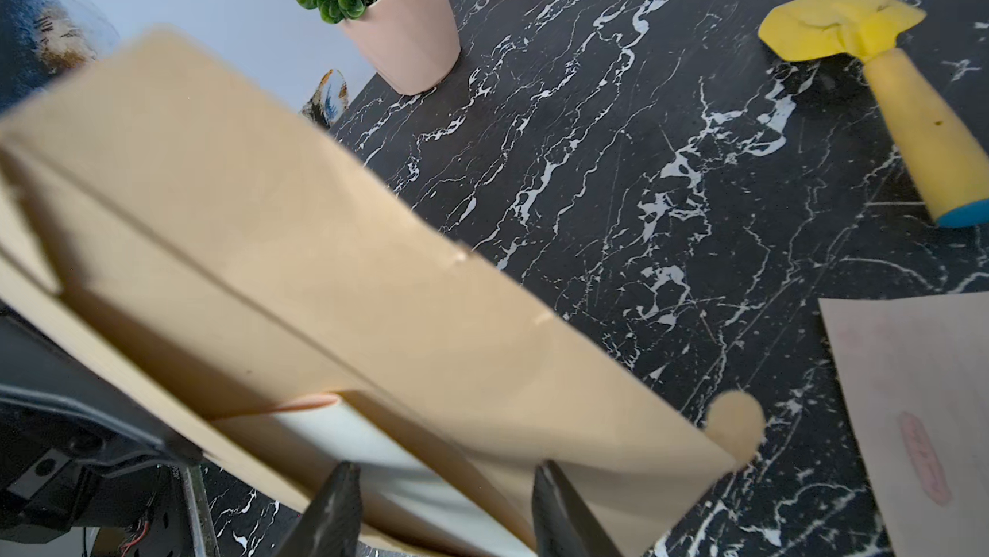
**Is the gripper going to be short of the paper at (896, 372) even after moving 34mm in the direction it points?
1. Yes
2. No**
1

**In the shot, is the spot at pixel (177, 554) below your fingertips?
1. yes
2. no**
1

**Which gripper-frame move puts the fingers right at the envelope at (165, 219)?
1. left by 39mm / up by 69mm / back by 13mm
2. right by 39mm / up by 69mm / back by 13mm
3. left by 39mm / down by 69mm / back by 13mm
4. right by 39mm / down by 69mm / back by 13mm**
1

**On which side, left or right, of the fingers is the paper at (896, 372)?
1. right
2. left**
1

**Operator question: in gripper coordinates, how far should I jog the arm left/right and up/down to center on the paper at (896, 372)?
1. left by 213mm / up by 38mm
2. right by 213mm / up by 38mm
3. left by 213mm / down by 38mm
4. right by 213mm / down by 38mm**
4

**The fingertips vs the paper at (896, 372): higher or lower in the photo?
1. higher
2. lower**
2

